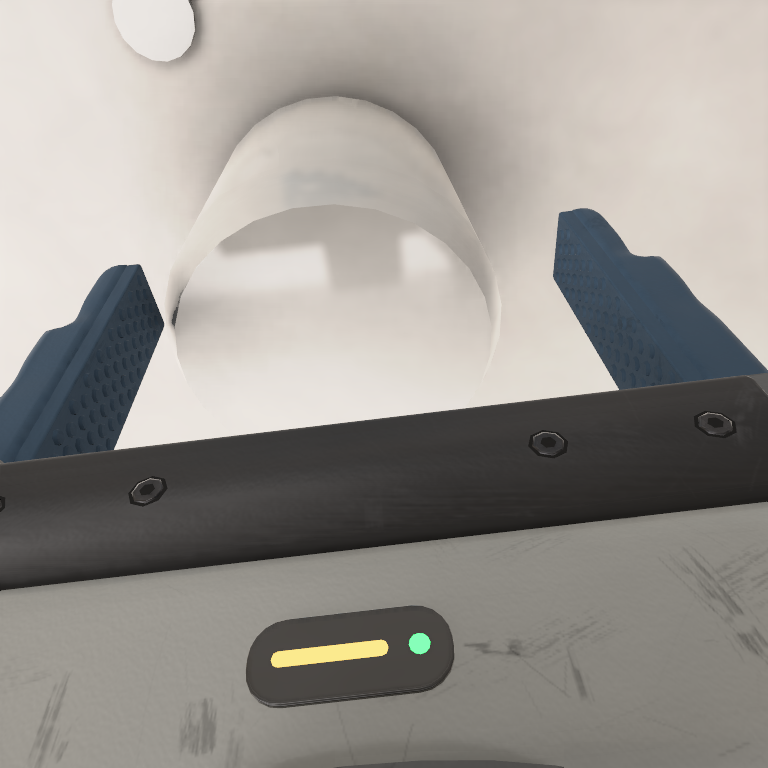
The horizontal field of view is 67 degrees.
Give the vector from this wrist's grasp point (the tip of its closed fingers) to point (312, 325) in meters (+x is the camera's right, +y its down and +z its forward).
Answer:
(-0.011, 0.015, 0.001)

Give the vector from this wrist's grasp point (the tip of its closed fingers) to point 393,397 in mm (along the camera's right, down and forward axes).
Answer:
(11, 36, 19)

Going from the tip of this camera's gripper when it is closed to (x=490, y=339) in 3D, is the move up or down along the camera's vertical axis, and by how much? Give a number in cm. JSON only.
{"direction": "down", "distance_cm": 1.9}

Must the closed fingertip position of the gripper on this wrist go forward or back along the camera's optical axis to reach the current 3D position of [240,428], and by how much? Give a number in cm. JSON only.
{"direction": "forward", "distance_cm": 2.3}

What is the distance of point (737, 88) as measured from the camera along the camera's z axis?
0.719ft

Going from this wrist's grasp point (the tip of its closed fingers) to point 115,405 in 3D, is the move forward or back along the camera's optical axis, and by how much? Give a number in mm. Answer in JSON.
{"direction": "back", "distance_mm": 30}

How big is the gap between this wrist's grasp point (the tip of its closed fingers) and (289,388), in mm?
41

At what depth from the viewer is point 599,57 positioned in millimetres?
210

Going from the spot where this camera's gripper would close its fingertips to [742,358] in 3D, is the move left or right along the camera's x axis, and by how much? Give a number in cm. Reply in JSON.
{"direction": "right", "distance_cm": 7.0}

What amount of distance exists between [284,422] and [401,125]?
0.365 ft

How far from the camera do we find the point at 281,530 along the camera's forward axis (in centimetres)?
6.6

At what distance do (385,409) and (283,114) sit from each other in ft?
0.357

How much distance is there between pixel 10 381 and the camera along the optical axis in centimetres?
28.3

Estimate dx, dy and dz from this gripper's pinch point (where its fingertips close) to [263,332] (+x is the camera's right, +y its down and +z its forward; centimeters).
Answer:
(-2.5, 1.7, 0.1)

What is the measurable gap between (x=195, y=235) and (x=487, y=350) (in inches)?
3.40

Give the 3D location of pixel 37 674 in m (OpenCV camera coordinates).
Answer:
(-0.033, 0.028, 0.055)

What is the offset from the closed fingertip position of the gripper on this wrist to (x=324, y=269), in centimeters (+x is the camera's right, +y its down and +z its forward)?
(-0.7, 0.2, -1.0)

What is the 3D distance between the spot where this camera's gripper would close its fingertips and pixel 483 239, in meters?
0.109

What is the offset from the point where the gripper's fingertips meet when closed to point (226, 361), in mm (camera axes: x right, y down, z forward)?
(-37, 25, 7)

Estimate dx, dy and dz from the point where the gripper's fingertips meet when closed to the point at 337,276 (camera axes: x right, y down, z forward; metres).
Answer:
(-0.004, 0.003, -0.008)
